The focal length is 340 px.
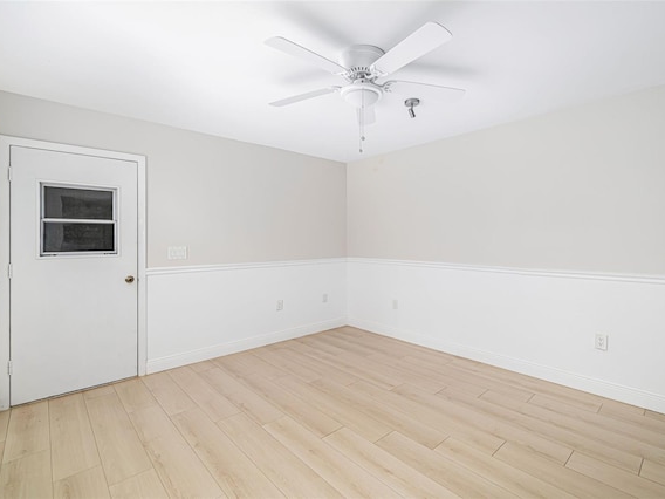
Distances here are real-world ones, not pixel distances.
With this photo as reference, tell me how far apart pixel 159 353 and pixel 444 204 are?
339cm

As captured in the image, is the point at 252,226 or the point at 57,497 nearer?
the point at 57,497

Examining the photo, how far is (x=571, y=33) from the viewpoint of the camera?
1.84 m

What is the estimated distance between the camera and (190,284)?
358cm

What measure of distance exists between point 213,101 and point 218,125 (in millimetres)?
622

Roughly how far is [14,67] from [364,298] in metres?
4.06

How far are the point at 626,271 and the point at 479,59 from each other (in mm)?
2034

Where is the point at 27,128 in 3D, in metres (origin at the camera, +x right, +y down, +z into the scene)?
(-2.40, -0.96, 2.73)

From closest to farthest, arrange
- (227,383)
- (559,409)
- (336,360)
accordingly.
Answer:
(559,409)
(227,383)
(336,360)

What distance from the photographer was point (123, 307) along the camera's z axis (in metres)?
3.18

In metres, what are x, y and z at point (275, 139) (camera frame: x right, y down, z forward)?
(-0.65, -1.25, 3.89)

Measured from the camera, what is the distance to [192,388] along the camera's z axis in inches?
118

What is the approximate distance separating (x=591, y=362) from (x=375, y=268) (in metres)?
2.55

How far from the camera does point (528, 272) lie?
10.4ft

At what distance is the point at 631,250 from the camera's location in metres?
2.60

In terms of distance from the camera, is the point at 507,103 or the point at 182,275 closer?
the point at 507,103

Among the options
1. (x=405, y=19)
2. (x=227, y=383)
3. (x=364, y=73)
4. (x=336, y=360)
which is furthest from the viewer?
(x=336, y=360)

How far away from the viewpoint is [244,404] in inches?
106

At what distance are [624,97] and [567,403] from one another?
2.45 meters

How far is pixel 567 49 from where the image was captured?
2002mm

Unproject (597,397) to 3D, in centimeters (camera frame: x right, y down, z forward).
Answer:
(217, 121, 272)

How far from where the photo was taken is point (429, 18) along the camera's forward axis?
1758 millimetres

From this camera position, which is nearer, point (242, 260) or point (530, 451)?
point (530, 451)
